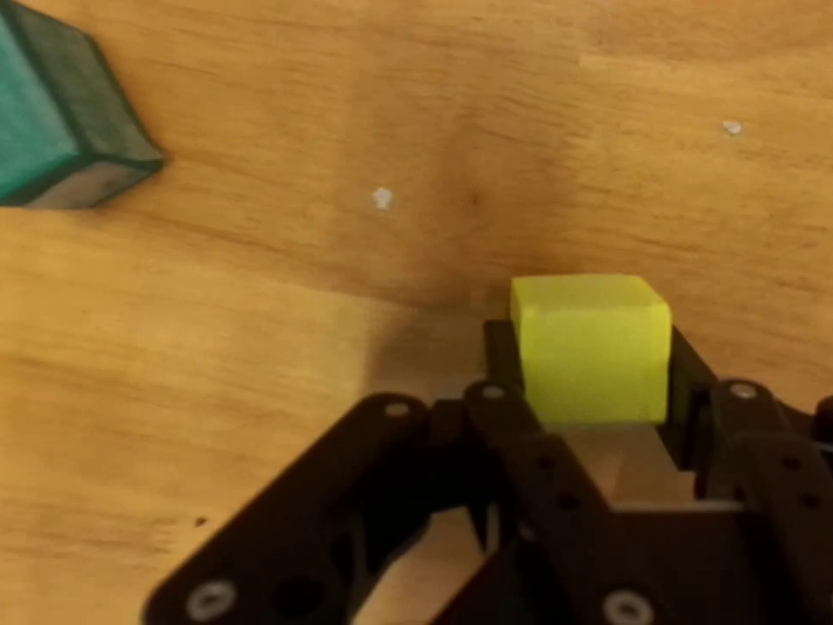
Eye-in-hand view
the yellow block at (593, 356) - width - 4 cm.
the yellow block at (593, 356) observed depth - 15 cm.
